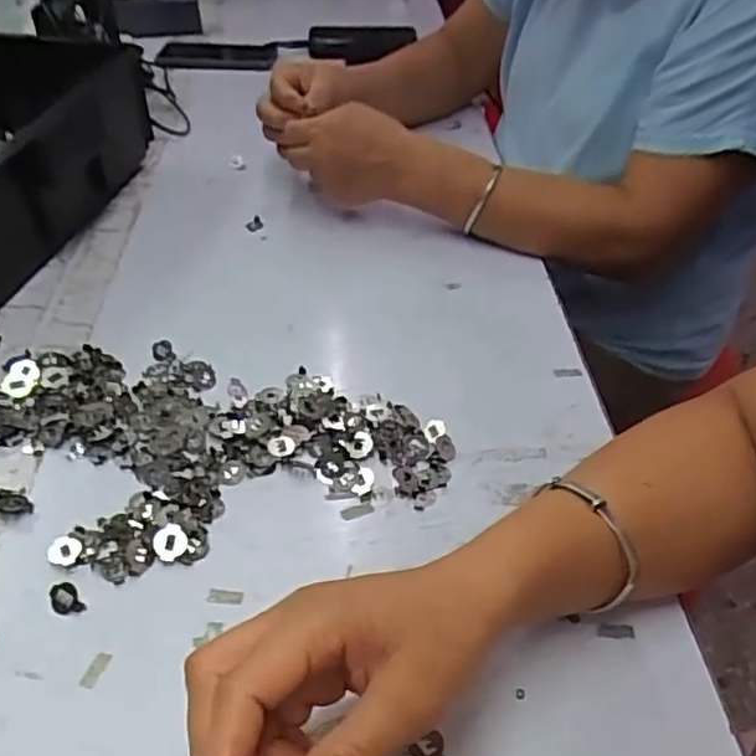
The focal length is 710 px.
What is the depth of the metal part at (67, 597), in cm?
37.6
